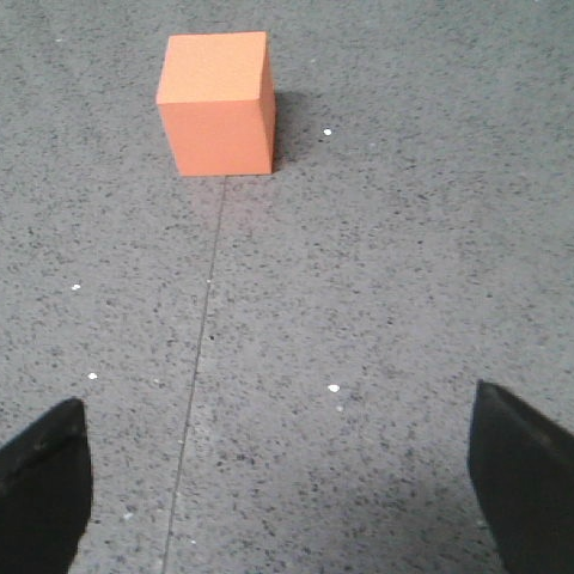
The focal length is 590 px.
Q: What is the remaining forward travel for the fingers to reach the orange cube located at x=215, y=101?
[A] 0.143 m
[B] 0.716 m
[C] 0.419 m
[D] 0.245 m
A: D
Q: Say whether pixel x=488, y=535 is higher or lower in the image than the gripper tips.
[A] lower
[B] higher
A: A
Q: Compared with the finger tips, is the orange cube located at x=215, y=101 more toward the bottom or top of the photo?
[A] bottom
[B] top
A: B
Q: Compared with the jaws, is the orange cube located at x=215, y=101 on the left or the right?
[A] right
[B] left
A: B
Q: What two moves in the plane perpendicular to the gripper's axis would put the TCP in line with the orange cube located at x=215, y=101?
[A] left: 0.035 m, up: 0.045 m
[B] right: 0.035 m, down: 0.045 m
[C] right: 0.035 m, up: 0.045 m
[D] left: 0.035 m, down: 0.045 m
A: A
